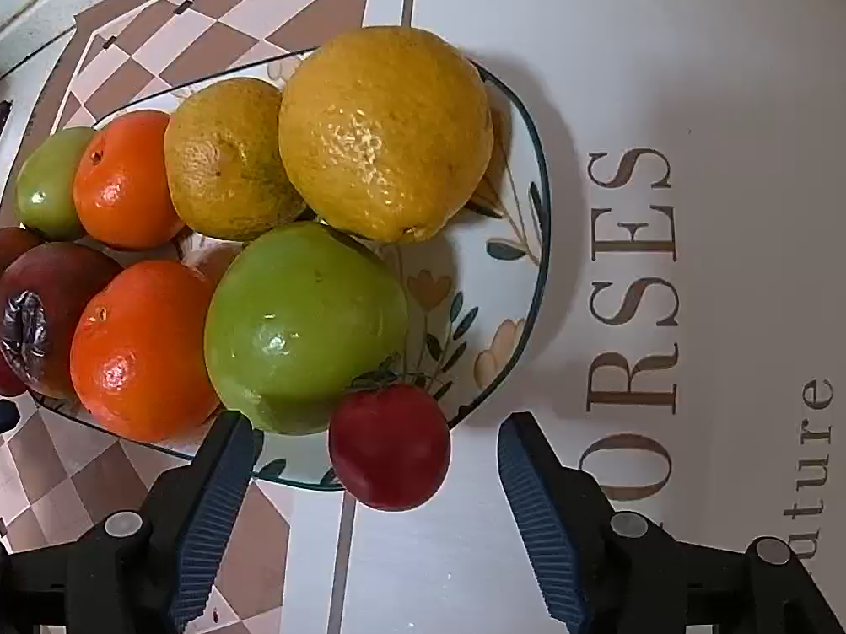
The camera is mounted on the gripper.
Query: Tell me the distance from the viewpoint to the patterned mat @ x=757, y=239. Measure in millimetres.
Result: 130 mm
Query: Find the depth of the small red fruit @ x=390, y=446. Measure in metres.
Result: 0.108 m
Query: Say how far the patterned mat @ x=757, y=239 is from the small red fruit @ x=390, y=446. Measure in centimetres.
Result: 12.8 cm
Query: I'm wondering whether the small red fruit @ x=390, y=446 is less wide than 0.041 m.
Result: yes
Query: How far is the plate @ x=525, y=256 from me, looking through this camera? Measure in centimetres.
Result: 13.6 cm
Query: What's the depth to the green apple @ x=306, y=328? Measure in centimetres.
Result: 12.3 cm
